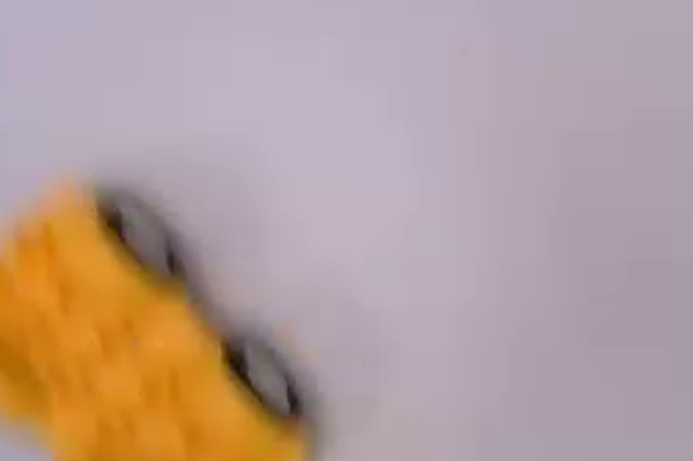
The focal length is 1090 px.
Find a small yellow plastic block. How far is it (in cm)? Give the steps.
Location: (67, 340)
Edges: (48, 447), (198, 312)
Apparent size = √((198 - 48)² + (447 - 312)²) = 202 px
Actual size ≈ 5.2 cm
Depth = focal length × actual size / apparent size = 1090 × 5.2 / 202 = 28.1 cm
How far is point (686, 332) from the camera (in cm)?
28.7
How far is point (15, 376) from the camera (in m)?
0.277
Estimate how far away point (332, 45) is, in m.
0.291
